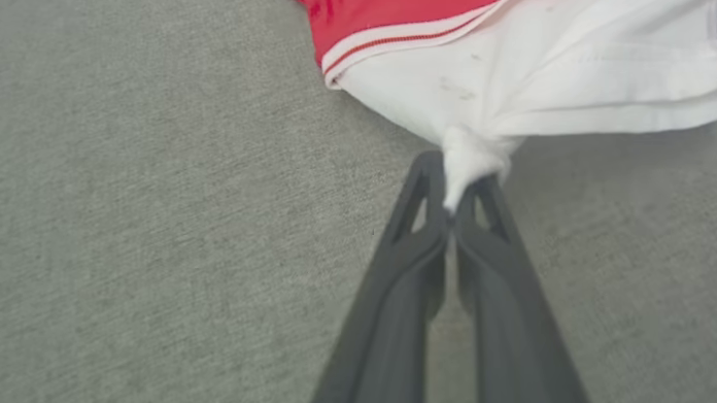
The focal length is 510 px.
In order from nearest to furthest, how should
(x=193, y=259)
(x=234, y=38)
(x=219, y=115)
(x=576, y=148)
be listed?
(x=576, y=148) → (x=193, y=259) → (x=219, y=115) → (x=234, y=38)

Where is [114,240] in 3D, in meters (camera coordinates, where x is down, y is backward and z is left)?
(0.012, -0.199, 0.083)

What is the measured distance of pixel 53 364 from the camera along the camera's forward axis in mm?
184

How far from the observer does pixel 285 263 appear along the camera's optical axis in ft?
0.574

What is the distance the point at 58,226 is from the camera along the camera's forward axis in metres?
0.210

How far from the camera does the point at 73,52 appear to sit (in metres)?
0.269

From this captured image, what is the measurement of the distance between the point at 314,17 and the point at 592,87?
0.470 ft

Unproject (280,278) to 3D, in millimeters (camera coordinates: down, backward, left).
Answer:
(24, -173, 23)

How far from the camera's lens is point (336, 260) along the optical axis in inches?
6.71

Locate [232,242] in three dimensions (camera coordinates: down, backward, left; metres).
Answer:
(0.013, -0.184, 0.041)

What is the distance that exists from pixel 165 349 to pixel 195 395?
1.8 centimetres

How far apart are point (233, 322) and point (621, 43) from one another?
14.2 cm

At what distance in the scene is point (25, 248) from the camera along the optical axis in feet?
0.688

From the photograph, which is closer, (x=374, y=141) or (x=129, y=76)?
(x=374, y=141)

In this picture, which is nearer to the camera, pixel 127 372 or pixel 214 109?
pixel 127 372

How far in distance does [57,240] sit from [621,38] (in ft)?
0.667

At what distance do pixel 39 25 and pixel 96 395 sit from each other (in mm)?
215

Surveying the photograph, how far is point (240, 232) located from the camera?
0.608 ft

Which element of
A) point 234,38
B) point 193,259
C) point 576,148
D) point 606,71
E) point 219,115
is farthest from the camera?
point 234,38

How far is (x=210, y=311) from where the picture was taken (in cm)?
17.6

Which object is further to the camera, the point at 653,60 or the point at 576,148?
the point at 576,148

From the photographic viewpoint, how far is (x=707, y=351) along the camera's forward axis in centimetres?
12.9

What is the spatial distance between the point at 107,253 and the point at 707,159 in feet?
0.679
